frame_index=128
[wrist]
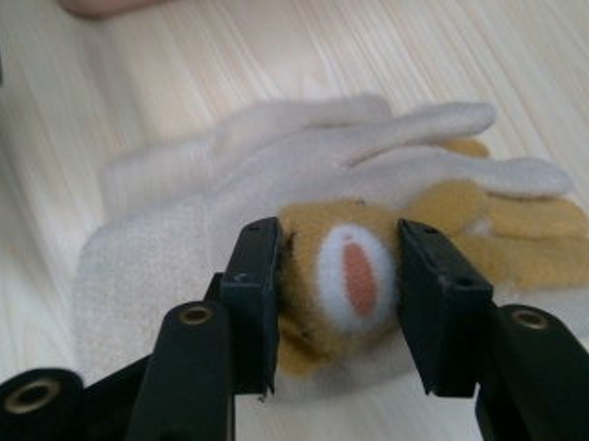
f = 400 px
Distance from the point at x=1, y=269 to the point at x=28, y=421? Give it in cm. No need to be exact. 18 cm
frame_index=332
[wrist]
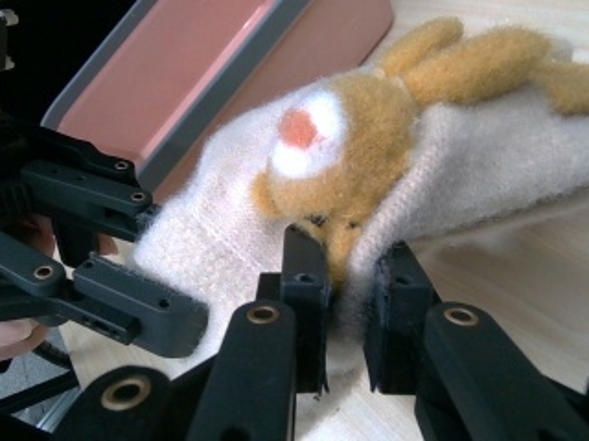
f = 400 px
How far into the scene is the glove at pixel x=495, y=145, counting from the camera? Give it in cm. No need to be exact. 9 cm
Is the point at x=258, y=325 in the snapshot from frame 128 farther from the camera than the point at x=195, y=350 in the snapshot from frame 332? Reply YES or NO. NO
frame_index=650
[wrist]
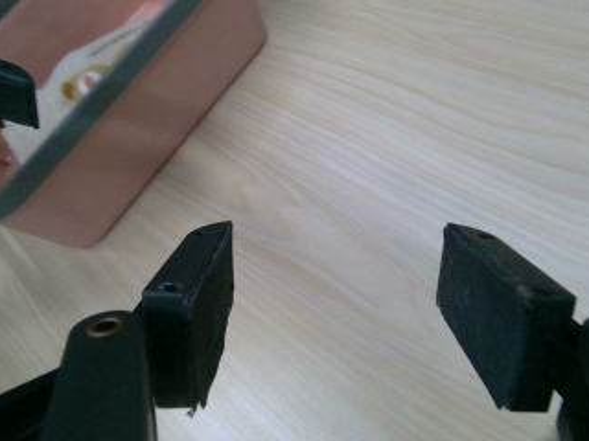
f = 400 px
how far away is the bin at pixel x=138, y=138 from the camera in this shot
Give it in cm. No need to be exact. 29 cm
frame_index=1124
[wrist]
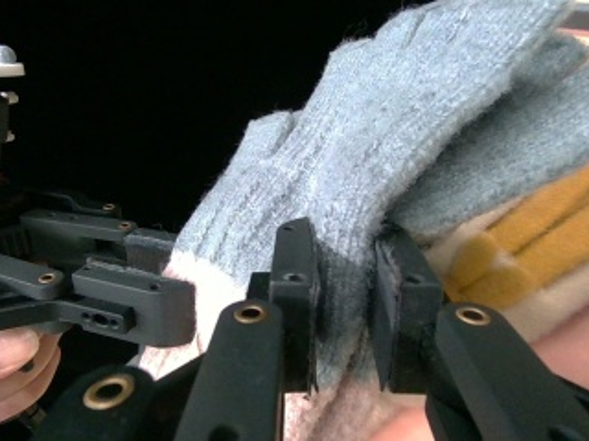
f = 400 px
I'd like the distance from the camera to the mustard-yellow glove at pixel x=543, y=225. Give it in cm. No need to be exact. 19 cm
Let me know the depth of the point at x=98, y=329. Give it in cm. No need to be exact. 13 cm
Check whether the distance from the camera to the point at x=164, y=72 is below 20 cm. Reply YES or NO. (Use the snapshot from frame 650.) NO
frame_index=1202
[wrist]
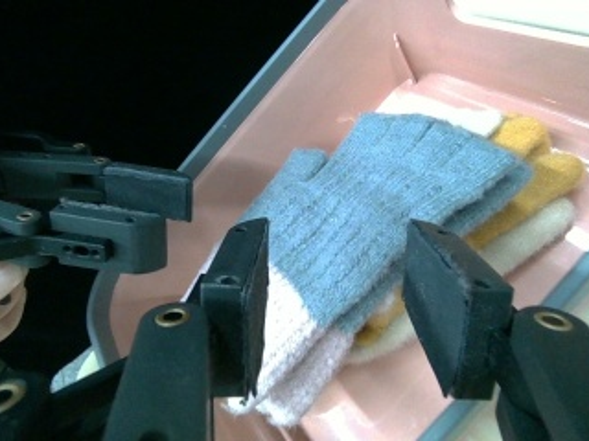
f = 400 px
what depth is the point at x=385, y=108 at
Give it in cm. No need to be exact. 29 cm
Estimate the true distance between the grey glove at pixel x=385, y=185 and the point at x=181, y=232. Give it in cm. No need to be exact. 14 cm
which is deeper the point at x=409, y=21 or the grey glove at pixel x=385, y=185 the point at x=409, y=21
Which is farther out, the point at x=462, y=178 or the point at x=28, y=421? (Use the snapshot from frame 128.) the point at x=462, y=178
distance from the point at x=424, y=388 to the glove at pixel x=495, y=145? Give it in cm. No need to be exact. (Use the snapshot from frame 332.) 6 cm
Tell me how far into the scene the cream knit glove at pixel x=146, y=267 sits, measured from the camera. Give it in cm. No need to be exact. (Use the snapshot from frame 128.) 12 cm
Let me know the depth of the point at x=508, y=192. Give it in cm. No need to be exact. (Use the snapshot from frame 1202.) 16 cm
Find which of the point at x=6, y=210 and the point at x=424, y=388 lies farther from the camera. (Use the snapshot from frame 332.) the point at x=6, y=210
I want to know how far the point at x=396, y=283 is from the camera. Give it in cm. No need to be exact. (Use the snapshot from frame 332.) 7 cm
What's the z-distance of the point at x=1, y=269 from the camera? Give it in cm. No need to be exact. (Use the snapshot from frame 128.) 19 cm
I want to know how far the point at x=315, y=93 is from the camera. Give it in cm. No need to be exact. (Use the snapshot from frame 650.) 30 cm
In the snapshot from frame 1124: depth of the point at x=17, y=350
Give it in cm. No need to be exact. 14 cm
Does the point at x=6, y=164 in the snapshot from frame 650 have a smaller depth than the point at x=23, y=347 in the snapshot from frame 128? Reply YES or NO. NO
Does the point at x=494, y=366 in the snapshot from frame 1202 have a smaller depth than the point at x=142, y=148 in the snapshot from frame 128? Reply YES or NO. YES
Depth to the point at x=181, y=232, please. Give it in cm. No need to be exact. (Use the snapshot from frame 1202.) 26 cm
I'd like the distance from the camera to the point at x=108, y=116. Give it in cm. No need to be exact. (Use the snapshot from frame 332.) 37 cm
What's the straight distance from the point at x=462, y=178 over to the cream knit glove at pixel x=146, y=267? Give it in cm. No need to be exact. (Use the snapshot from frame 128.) 10 cm
